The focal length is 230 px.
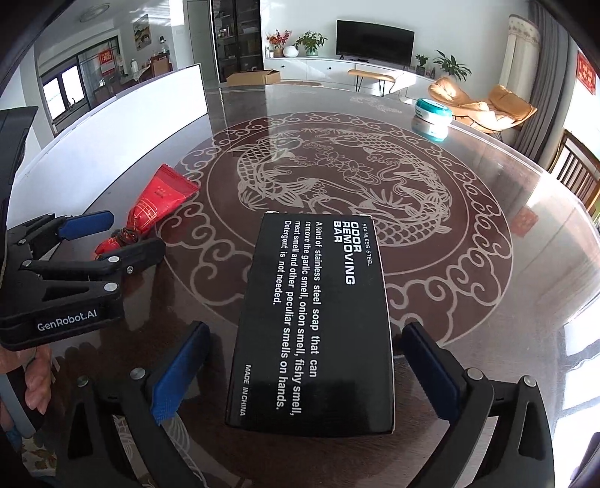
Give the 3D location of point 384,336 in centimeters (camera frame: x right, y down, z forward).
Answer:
(3.0, 3.0, 8.0)

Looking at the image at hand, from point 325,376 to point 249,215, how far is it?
0.431 feet

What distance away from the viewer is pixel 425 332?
0.09 m

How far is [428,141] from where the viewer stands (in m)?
0.27

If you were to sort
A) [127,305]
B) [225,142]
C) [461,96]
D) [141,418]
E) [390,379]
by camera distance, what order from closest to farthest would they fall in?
1. [141,418]
2. [390,379]
3. [127,305]
4. [225,142]
5. [461,96]

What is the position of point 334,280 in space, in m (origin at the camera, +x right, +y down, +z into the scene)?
(0.013, 0.010, 0.095)

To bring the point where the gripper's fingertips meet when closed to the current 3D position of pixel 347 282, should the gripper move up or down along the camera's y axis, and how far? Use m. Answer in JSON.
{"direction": "up", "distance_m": 0.026}

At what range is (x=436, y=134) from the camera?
0.943 ft

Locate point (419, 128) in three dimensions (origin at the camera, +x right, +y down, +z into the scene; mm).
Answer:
(186, -209, 297)

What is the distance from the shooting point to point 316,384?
0.231 ft

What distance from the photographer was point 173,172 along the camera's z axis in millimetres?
172

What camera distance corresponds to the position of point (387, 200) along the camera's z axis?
181mm

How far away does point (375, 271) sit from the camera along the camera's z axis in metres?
0.10

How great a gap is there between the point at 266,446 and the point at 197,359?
0.05m

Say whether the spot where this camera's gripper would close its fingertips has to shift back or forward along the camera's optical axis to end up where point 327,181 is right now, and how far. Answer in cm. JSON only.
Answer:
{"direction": "forward", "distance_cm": 6.5}

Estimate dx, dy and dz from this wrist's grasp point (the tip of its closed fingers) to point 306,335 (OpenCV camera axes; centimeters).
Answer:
(0.0, -0.8, -4.8)

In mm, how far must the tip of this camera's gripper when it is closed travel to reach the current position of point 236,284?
47

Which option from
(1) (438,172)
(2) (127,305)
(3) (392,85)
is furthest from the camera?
(3) (392,85)

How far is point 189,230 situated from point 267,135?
168mm

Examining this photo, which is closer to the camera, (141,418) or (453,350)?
(141,418)

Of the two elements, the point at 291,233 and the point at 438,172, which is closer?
the point at 291,233

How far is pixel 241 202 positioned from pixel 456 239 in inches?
6.98

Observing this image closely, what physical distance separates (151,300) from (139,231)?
2.24 inches

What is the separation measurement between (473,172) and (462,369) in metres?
0.28

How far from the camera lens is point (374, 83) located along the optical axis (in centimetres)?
194.5

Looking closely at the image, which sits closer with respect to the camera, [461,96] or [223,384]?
[223,384]

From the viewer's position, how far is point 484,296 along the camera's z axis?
0.413 ft
